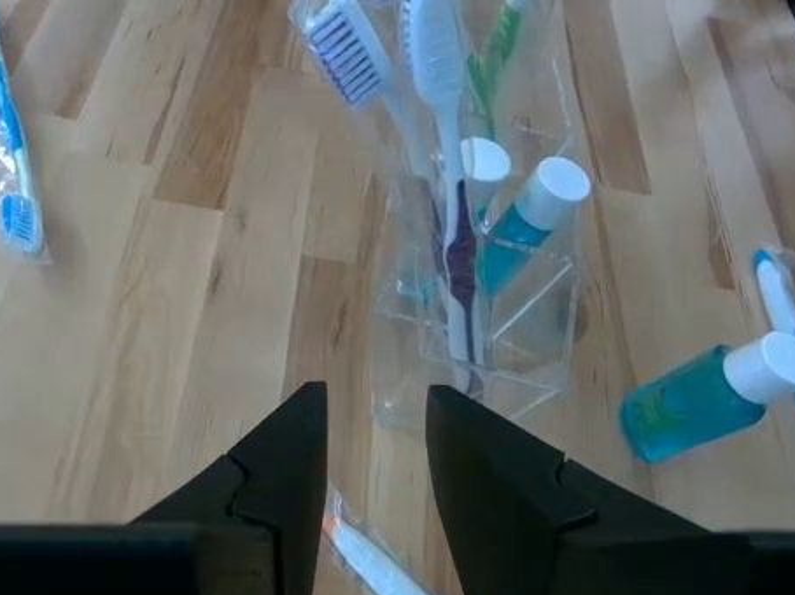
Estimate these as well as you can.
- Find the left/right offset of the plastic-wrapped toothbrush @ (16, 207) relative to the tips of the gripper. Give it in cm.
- Roughly 16.5 centimeters left.
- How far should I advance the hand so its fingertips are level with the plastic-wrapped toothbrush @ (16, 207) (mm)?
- It's 180 millimeters.
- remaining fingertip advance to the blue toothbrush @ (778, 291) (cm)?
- Close to 22.9 centimeters.
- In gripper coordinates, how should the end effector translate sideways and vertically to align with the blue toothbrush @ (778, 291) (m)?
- Go 0.258 meters right and 0.044 meters down.
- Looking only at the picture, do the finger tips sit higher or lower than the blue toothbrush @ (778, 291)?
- In the picture, the finger tips appear lower than the blue toothbrush @ (778, 291).
